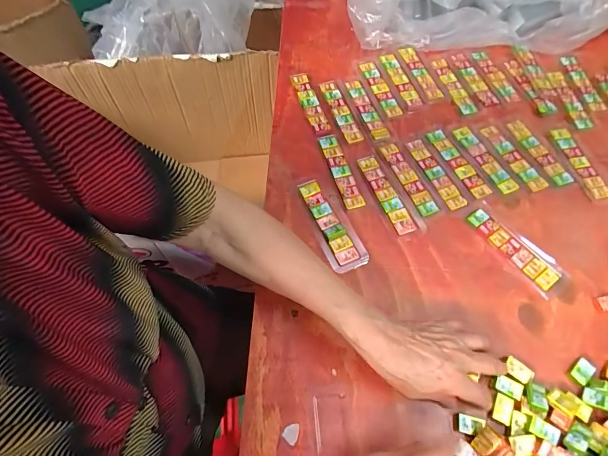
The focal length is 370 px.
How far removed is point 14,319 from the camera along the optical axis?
21.2cm

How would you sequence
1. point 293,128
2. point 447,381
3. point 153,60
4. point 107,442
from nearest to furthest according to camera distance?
point 107,442 < point 447,381 < point 293,128 < point 153,60

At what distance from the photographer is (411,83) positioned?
22.58 inches

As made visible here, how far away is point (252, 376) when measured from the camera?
1.247 feet

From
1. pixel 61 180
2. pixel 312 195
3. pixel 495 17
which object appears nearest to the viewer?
pixel 61 180

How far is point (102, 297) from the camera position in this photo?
10.59 inches

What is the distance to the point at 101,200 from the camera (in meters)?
0.253

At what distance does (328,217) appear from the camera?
45.8cm

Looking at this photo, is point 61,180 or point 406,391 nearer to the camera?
point 61,180

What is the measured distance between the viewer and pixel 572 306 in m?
0.417

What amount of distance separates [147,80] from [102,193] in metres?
0.586

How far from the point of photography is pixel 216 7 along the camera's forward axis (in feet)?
2.958

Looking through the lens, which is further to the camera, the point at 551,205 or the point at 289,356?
the point at 551,205

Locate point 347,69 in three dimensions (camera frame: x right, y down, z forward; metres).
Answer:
(0.071, -0.257, 0.591)

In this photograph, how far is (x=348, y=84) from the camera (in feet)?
1.852

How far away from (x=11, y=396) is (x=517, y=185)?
0.559 metres

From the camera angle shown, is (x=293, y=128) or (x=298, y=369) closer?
(x=298, y=369)

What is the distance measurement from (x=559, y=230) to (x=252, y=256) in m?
0.390

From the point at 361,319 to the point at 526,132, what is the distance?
0.400m

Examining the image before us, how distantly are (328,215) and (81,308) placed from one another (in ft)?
0.932

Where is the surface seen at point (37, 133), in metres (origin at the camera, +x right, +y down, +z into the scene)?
(-0.154, -0.055, 0.211)

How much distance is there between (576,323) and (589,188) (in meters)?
0.193

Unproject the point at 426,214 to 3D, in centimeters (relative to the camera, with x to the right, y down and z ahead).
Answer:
(15.5, -1.7, 46.5)
